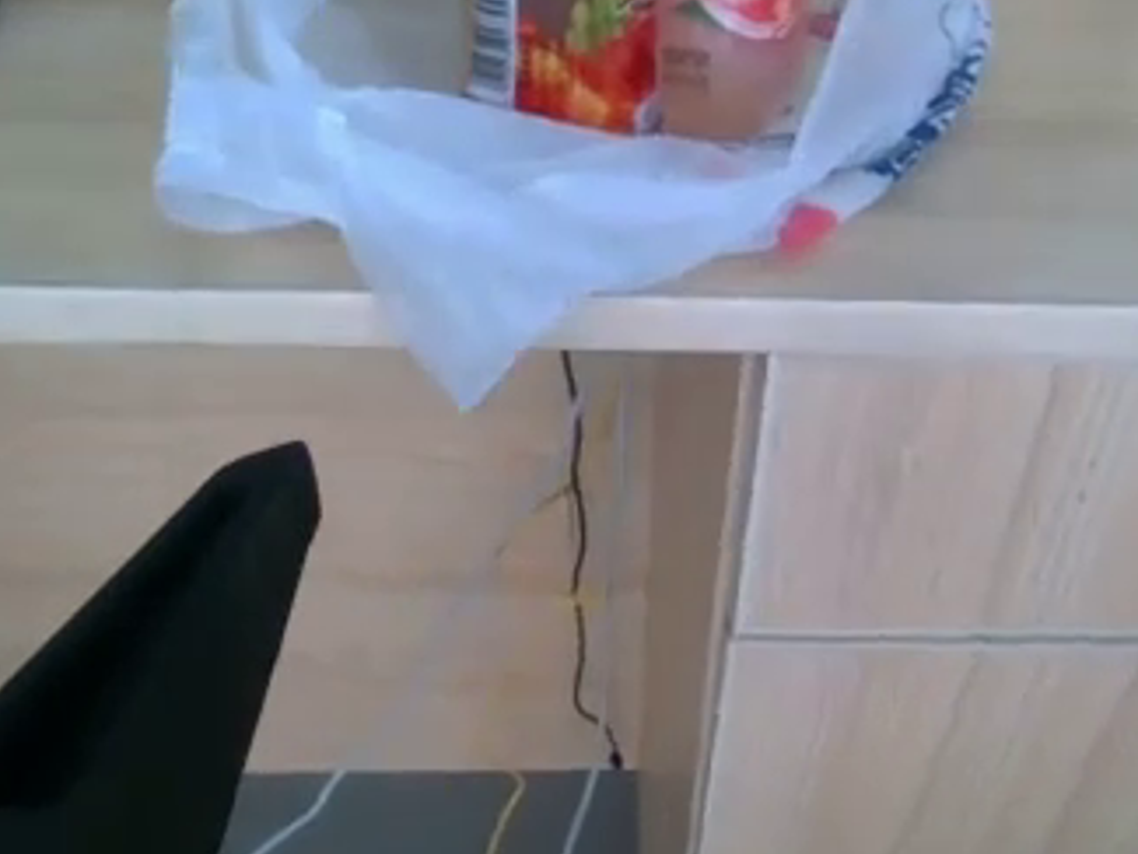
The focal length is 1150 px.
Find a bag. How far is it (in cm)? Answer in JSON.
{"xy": [474, 190], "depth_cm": 28.1}
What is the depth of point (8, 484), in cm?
93.8
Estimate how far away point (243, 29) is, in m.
0.300
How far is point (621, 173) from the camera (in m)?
0.308
